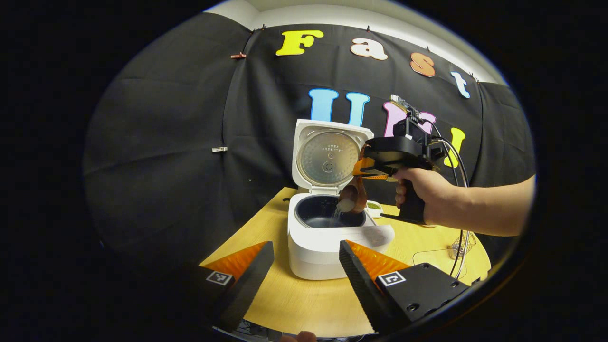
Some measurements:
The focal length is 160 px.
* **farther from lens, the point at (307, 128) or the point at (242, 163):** point at (242, 163)
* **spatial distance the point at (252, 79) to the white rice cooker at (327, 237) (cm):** 97.2
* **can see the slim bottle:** No.
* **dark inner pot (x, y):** (327, 218)
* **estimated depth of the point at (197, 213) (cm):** 67.0
